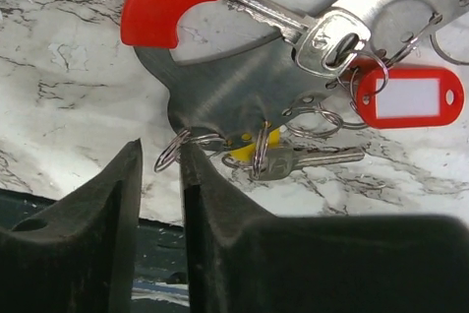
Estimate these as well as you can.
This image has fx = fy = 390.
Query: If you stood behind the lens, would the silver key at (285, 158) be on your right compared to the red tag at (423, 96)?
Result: no
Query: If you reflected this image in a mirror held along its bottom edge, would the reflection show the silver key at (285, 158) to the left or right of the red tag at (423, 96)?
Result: left
